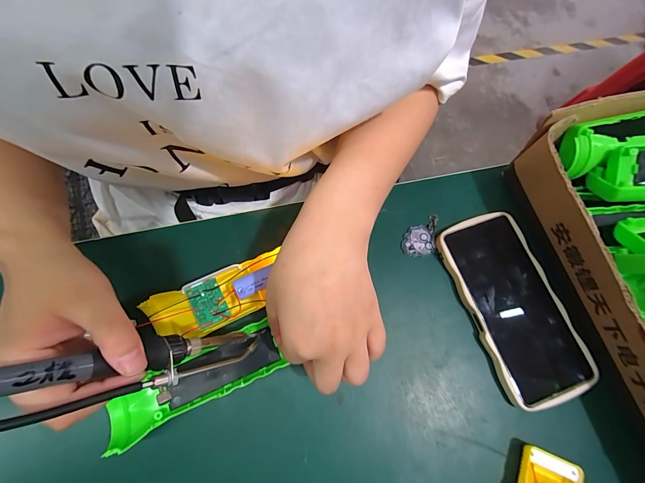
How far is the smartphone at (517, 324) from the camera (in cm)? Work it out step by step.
Edges: (470, 218), (562, 403)
Actual size parallel to the image plane: about 19.0 cm
Size in pixels = sqrt((562 - 470)^2 + (403 - 218)^2) = 207 px
Focal length: about 320 px
Distance = focal length * actual size / size in pixels = 320 * 19.0 / 207 = 29.4 cm
